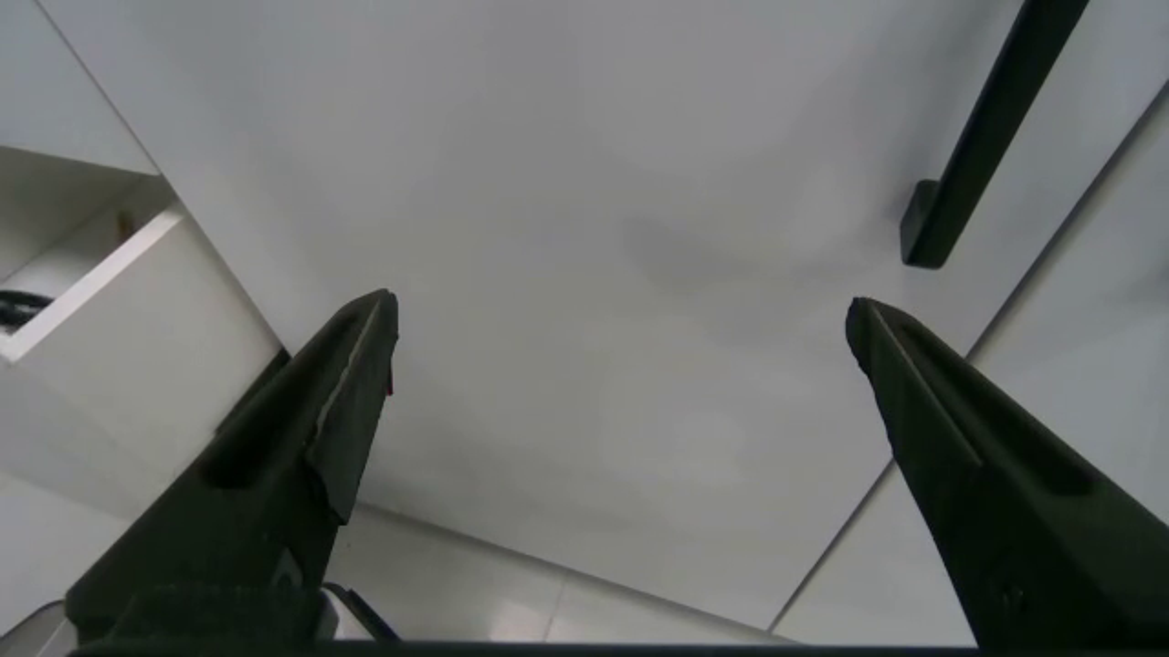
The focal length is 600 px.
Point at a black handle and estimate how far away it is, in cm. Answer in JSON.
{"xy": [989, 126], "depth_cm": 15.8}
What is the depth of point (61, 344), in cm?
32.5
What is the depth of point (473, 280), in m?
0.314
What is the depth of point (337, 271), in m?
0.350
